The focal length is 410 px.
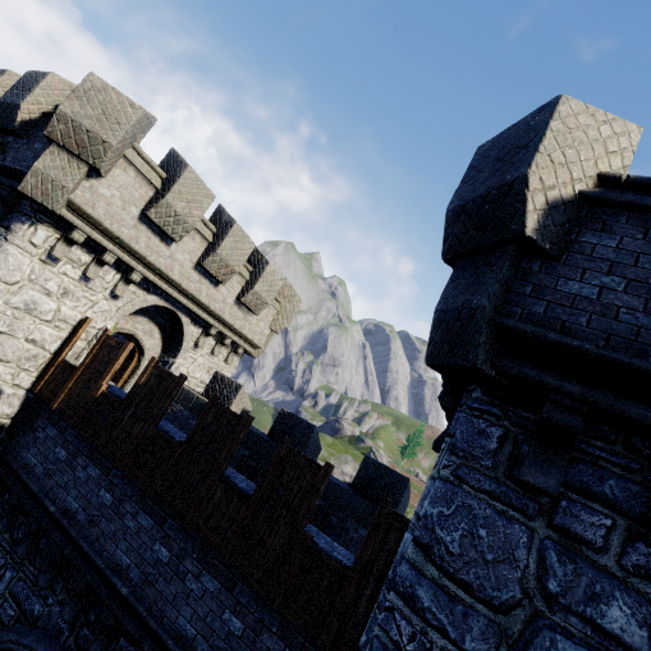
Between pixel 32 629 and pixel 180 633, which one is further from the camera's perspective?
pixel 32 629

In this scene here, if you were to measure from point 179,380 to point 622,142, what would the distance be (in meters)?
8.56

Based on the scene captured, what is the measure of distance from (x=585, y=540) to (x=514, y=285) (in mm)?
2347

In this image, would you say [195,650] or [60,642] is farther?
[60,642]

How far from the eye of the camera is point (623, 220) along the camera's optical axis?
417cm

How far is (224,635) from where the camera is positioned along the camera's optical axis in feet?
22.9

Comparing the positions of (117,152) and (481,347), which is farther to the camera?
(117,152)

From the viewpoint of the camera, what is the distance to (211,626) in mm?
7088

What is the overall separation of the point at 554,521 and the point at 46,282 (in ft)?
36.5

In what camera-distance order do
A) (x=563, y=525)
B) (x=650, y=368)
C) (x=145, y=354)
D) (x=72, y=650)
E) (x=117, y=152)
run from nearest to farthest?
1. (x=650, y=368)
2. (x=563, y=525)
3. (x=72, y=650)
4. (x=117, y=152)
5. (x=145, y=354)

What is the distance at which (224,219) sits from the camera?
1331cm

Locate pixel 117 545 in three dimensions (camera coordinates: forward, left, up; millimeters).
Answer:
(8217, 4071, -4243)

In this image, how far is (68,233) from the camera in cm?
969

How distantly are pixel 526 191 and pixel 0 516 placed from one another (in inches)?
510

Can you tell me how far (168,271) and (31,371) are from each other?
4287 millimetres

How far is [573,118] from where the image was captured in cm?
441

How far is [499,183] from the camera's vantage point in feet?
14.8

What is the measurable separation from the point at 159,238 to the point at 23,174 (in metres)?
3.41

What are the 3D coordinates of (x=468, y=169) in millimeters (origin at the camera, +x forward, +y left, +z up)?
(5465, -1943, 2140)

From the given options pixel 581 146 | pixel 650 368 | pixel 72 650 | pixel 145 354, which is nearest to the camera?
pixel 650 368

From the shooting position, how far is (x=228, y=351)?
651 inches

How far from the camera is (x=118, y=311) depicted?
11749mm

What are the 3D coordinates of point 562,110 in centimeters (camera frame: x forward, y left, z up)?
(436, -258, 236)
